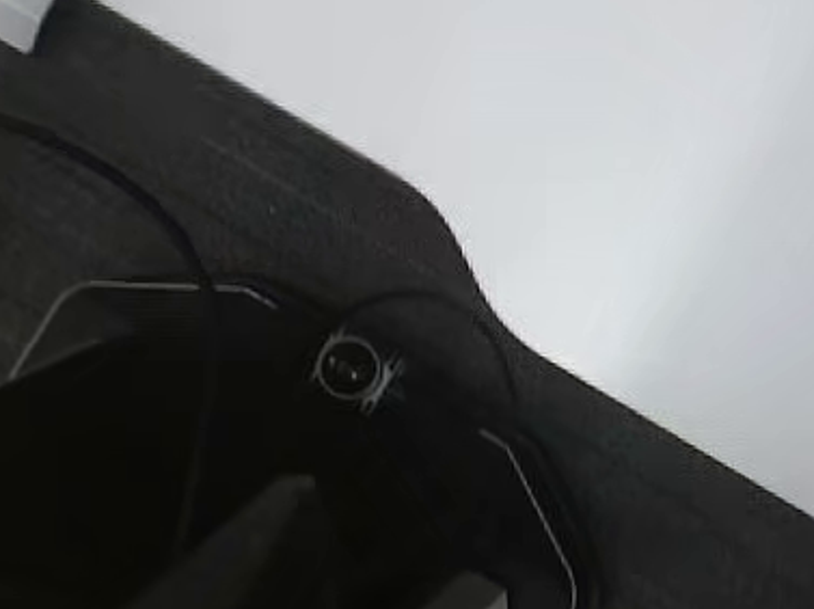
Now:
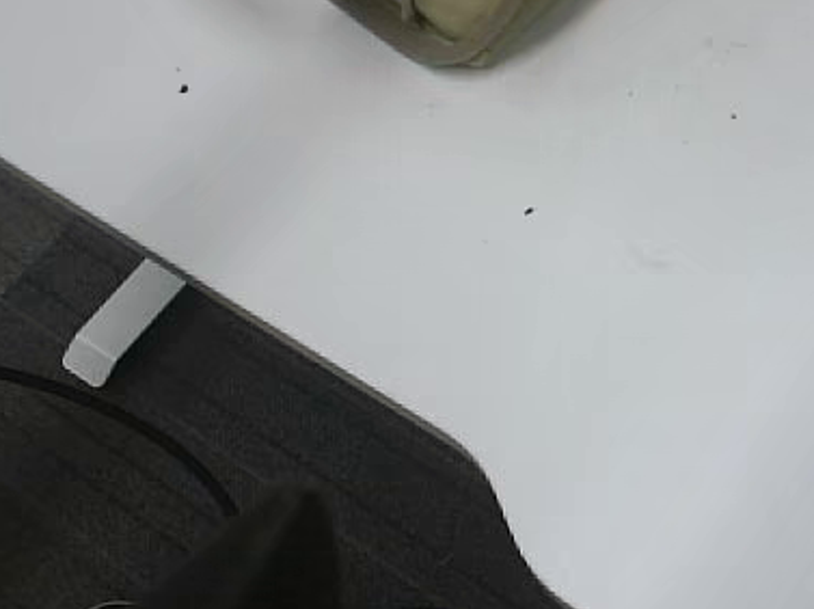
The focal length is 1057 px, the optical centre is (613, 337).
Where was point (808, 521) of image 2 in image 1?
[797, 262]
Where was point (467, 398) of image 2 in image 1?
[412, 131]
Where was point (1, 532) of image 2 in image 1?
out of view
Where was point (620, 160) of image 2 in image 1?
out of view
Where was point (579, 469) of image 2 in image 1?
[545, 212]
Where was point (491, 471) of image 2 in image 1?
[446, 217]
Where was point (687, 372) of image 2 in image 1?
[664, 94]
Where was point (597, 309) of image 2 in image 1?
[557, 18]
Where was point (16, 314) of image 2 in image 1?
out of view
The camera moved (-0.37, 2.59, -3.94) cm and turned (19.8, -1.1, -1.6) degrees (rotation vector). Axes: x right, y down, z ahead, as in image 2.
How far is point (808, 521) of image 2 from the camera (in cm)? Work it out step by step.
Same point in image 1: (797, 262)
Lens distortion: small
With the camera's turn undone = (797, 262) rotated by (-19.8, 1.1, 1.6) degrees = (822, 641)
Shift in y = 641 - 521 = 120 px
Pixels from centre = 641 - 337 = 304 px
Depth = (focal length * move down - pixels from centre * move ahead) / shift = (1057 * 2.59 - 304 * (-3.94)) / 120 = (2737.63 - (-1197.76)) / 120 = 3935.39 / 120 = 32.8 cm
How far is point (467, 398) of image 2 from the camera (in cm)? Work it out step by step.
Same point in image 1: (412, 131)
Lens distortion: small
With the camera's turn undone = (412, 131) rotated by (-19.8, 1.1, 1.6) degrees = (435, 495)
Shift in y = 495 - 398 = 97 px
Pixels from centre = 495 - 337 = 158 px
Depth = (focal length * move down - pixels from centre * move ahead) / shift = (1057 * 2.59 - 158 * (-3.94)) / 97 = (2737.63 - (-622.52)) / 97 = 3360.15 / 97 = 34.6 cm
